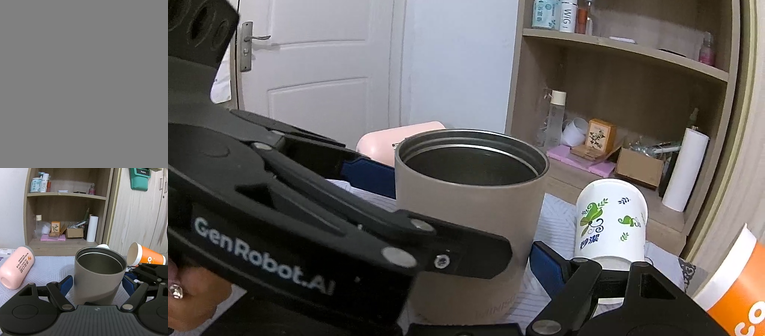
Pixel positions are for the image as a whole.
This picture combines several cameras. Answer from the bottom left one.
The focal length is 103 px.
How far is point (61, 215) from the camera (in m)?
0.757
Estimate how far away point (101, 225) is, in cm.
62.6
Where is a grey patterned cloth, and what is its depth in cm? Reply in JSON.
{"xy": [51, 267], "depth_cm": 26.3}
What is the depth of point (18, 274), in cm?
16.0
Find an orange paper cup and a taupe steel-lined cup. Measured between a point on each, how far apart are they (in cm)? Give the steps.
Orange paper cup: at (145, 257), depth ≈ 29.8 cm
Taupe steel-lined cup: at (98, 277), depth ≈ 10.9 cm
Difference across the image ≈ 15.1 cm
Depth difference = 29.8 - 10.9 = 18.9 cm
Total distance = sqrt(difference across the image^2 + depth difference^2) = sqrt(15.1^2 + 18.9^2) = 24.2 cm
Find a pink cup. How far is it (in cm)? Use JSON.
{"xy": [17, 268], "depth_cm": 16.1}
